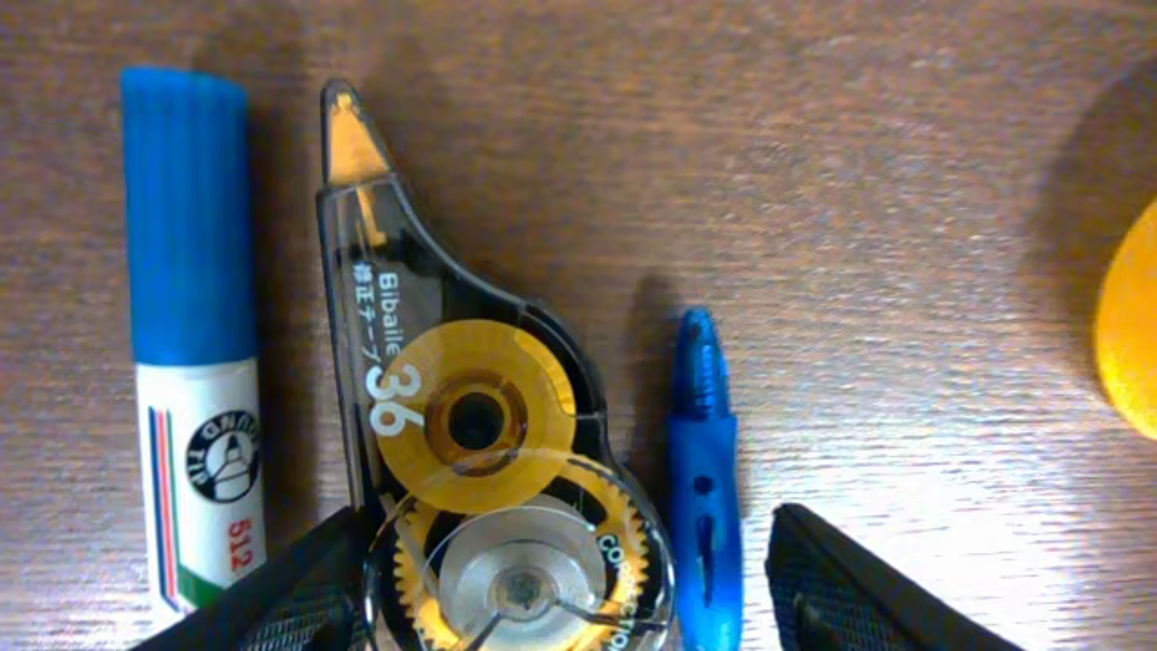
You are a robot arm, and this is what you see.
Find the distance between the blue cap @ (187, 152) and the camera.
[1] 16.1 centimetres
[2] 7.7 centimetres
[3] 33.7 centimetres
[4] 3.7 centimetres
2
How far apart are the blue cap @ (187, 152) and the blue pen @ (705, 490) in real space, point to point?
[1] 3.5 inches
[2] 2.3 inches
1
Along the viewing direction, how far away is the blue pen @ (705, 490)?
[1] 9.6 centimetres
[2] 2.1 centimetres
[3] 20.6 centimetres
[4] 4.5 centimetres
1
